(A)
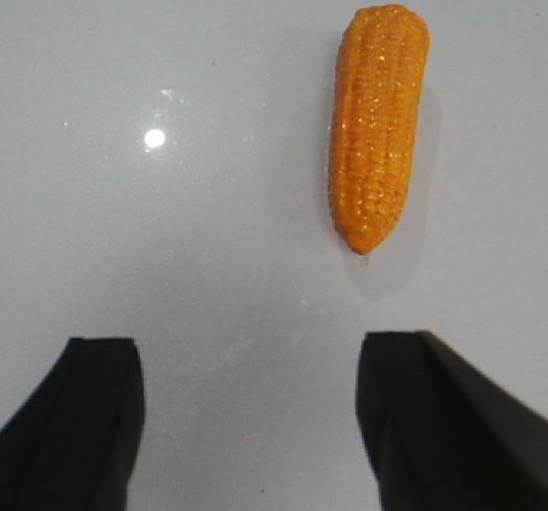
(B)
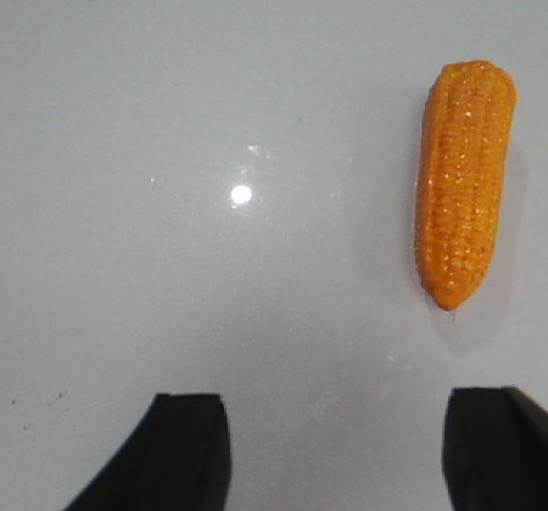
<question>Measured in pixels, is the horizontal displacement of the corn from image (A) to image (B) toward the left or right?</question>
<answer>Right</answer>
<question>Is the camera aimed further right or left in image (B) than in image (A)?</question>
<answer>Left</answer>
